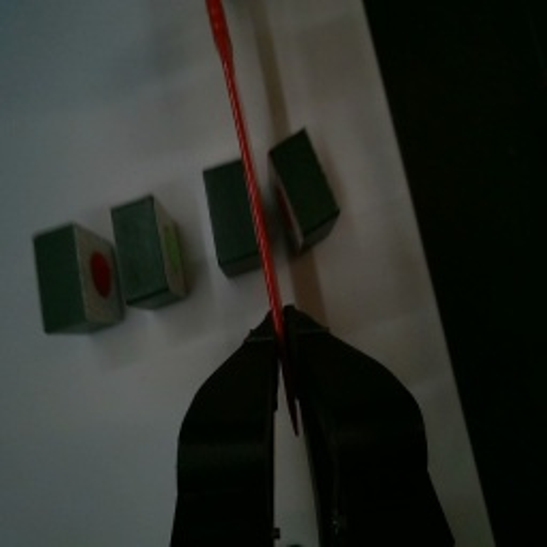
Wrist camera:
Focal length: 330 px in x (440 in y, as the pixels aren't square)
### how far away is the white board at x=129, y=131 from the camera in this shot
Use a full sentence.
The depth of the white board at x=129, y=131 is 20.5 cm.

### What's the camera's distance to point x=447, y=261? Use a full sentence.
From the viewpoint of this photo, point x=447, y=261 is 19.7 cm away.

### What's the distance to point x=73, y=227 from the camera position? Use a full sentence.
In camera coordinates, point x=73, y=227 has a depth of 15.8 cm.

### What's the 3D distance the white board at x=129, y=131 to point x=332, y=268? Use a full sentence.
The real-world distance between the white board at x=129, y=131 and point x=332, y=268 is approximately 13.9 cm.

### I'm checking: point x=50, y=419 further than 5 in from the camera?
yes

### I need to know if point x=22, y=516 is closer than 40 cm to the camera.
yes

